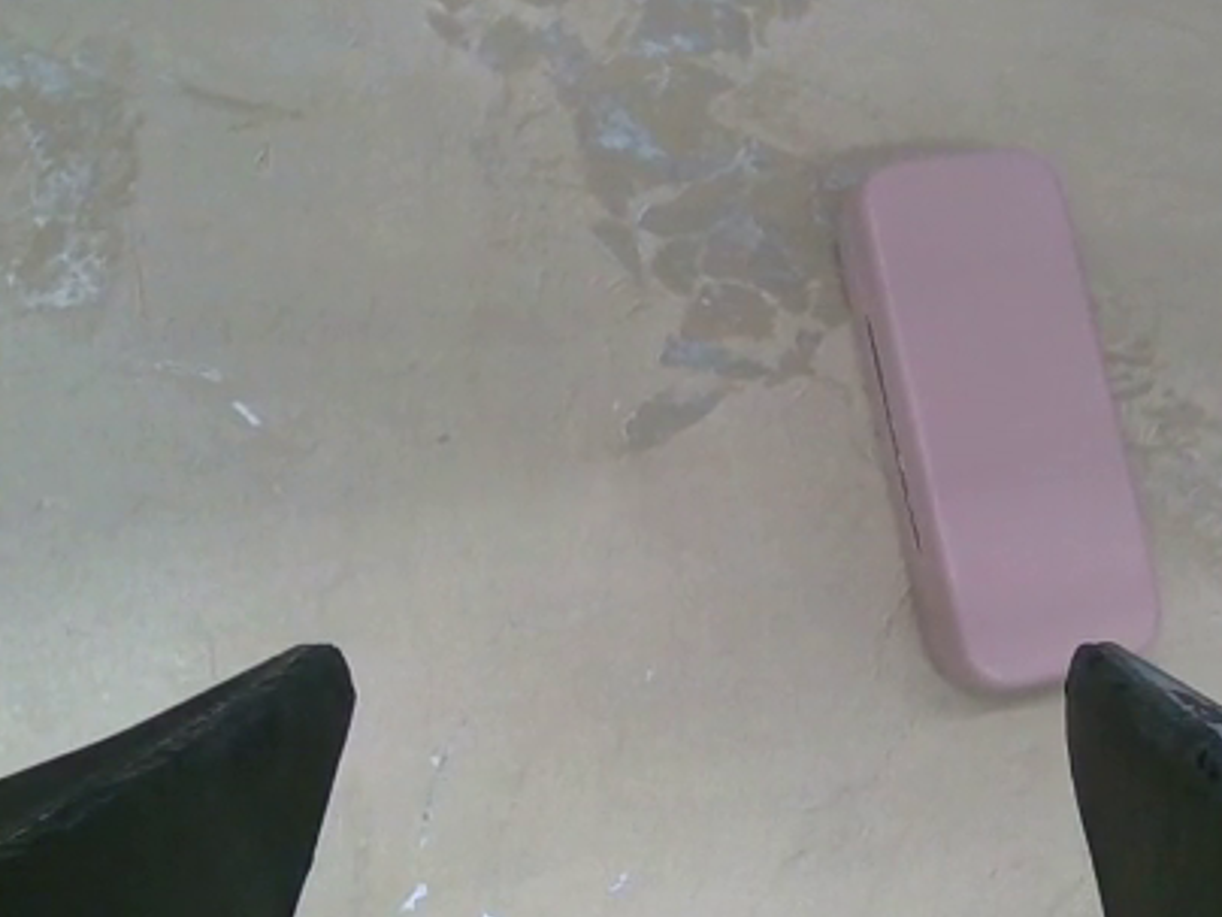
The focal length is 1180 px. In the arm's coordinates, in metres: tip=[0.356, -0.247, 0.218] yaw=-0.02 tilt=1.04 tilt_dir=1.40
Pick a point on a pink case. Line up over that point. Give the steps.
Pink case: pixel (1026, 540)
Where the gripper would land: (553, 687)
Error right in the image ≈ 0.135 m
Error up in the image ≈ 0.045 m
Image right, in the arm's axes = (cos(yaw), sin(yaw)) = (cos(-0.02), sin(-0.02)) = (1.000, -0.020)
Image up, in the arm's axes = (-sin(yaw), cos(yaw)) = (0.020, 1.000)
Move = error right × image right + error up × image up = 0.135 × (1.000, -0.020) + 0.045 × (0.020, 1.000) = (0.136, 0.042) m
Target = tip + move = (0.356, -0.247) + (0.136, 0.042) = (0.492, -0.205) m
Length of the move = √(0.136² + 0.042²) = 0.142 m
Already lined up (within 0.02 m)? 0.142 ≥ 0.02, so no
